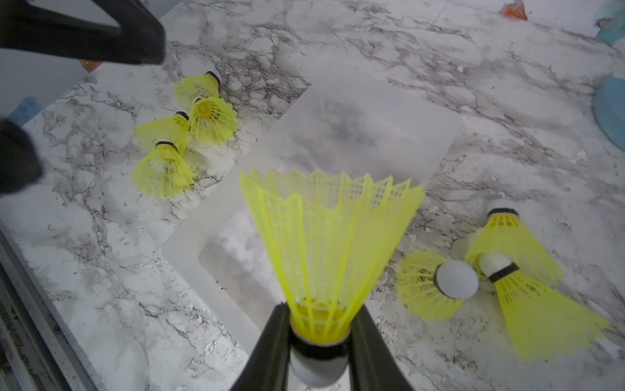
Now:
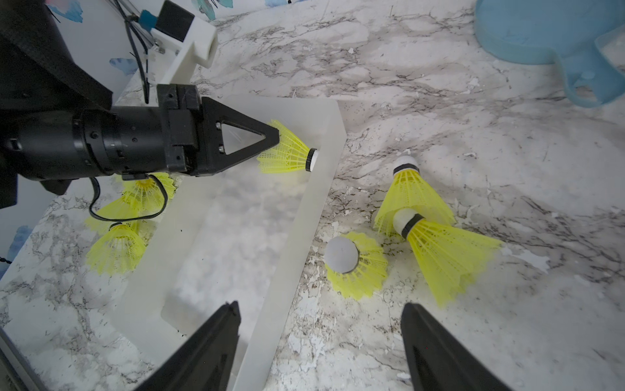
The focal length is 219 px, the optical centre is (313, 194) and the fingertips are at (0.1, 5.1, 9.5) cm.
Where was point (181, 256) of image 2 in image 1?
[235, 207]
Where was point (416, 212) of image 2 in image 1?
[512, 261]
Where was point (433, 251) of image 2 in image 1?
[534, 307]
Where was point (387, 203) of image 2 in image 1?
[484, 241]
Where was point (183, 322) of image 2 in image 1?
[223, 275]
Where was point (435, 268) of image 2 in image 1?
[530, 323]
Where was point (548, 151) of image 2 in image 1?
out of view
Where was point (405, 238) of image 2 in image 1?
[491, 280]
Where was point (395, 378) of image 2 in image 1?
out of view
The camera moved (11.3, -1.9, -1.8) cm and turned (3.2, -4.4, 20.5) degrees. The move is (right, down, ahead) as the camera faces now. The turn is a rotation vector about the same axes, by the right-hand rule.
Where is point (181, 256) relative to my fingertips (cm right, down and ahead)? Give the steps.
In image 1: (235, 207)
Lens distortion: small
Without the rotation = (235, 207) rotated by (-3.2, 4.4, -20.5) degrees = (264, 242)
Parallax in x = 264 - 181 = 83 px
Pixels from centre = 264 - 313 = -49 px
Depth = (focal length * move right - pixels from centre * move ahead) / parallax = (219 * 11.3 - (-49) * (-1.8)) / 83 = (2474.7 - 88.2) / 83 = 2386.5 / 83 = 28.8 cm
Right of the camera ~ -17.5 cm
Down from the camera ~ 7.7 cm
Offset = (right, down, depth) - fingertips = (-17.5, 7.7, 28.8) - (0.1, 5.1, 9.5) = (-17.6, 2.6, 19.3) cm
Between the fingers? no
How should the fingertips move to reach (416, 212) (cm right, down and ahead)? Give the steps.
In image 1: (512, 261)
Lens distortion: small
Without the rotation = (512, 261) rotated by (-3.2, 4.4, -20.5) degrees = (562, 196)
Parallax in x = 562 - 416 = 146 px
Pixels from centre = 562 - 313 = 249 px
Depth = (focal length * move right - pixels from centre * move ahead) / parallax = (219 * 11.3 - 249 * (-1.8)) / 146 = (2474.7 - (-448.2)) / 146 = 2922.9 / 146 = 20.0 cm
Right of the camera = (x - centre x) * depth / focal length = (416 - 313) * 20.0 / 219 = 9.4 cm
Down from the camera = (y - centre y) * depth / focal length = (212 - 194) * 20.0 / 219 = 1.6 cm
Offset = (right, down, depth) - fingertips = (9.4, 1.6, 20.0) - (0.1, 5.1, 9.5) = (9.3, -3.5, 10.5) cm
Between the fingers? no
